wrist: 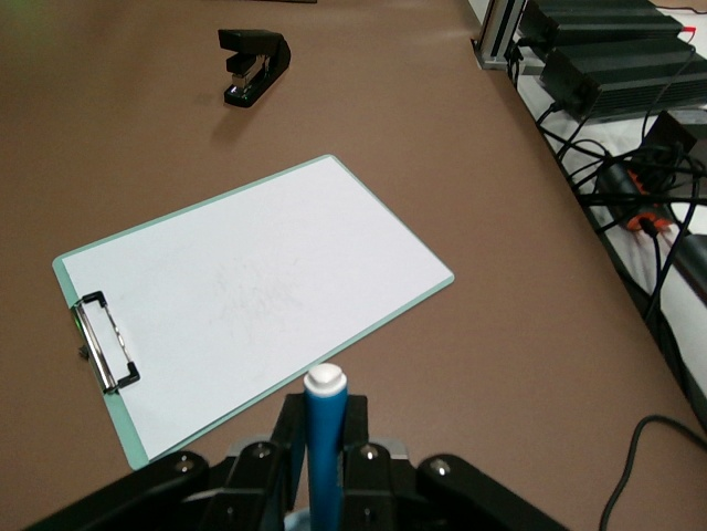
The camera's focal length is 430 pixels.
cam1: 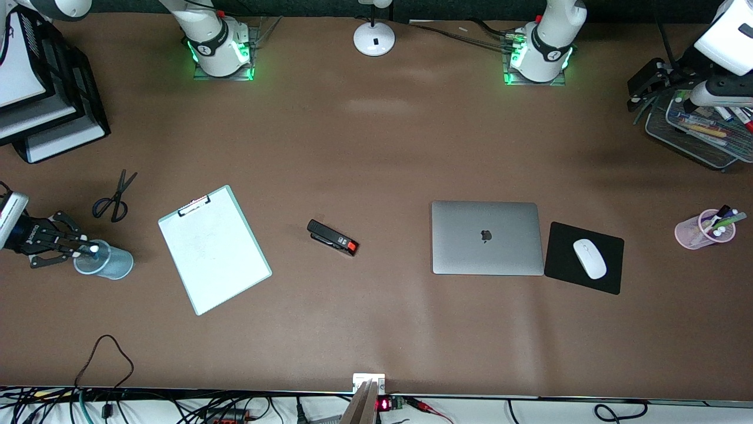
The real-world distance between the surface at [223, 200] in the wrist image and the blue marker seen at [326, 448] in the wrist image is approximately 352mm.
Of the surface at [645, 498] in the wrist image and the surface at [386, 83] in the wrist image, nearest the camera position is the surface at [645, 498] in the wrist image.
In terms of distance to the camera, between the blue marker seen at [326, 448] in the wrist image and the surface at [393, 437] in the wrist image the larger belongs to the surface at [393, 437] in the wrist image.
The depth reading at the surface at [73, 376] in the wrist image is 327mm.
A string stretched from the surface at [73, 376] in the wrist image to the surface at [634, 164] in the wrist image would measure 597mm.
